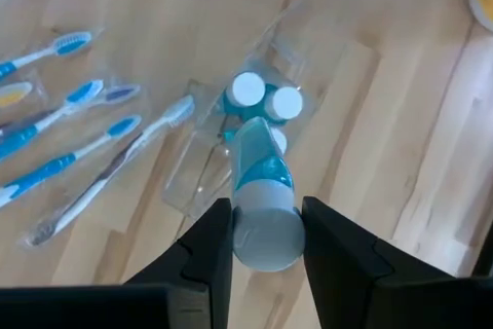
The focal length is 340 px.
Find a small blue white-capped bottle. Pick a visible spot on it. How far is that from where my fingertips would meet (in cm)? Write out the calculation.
Where the fingertips would meet: pixel (273, 215), depth ≈ 10.9 cm
Small blue white-capped bottle: pixel (268, 231), depth ≈ 9.5 cm
Forward = object depth - fingertip depth = 9.5 - 10.9 = -1.4 cm
Right of the fingertips ≈ -0.3 cm
Down from the fingertips ≈ 0.2 cm
Total distance = sqrt(forward^2 + right^2 + down^2) = sqrt((-1.4)^2 + (-0.3)^2 + 0.2^2) = 1.4 cm
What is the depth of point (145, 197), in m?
0.312
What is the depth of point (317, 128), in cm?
34.6
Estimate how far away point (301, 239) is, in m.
0.096
